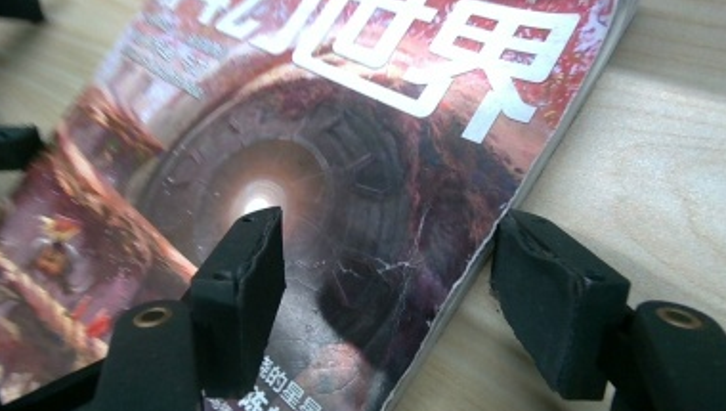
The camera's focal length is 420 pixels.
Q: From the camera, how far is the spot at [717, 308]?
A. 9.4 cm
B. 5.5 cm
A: A
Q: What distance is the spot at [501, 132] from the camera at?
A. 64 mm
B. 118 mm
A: B
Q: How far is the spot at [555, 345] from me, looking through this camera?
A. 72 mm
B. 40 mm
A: A
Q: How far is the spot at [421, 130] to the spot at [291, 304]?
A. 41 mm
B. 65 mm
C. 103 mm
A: B
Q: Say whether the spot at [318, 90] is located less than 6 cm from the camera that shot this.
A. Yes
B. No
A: B
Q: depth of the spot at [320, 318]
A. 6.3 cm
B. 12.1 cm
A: B
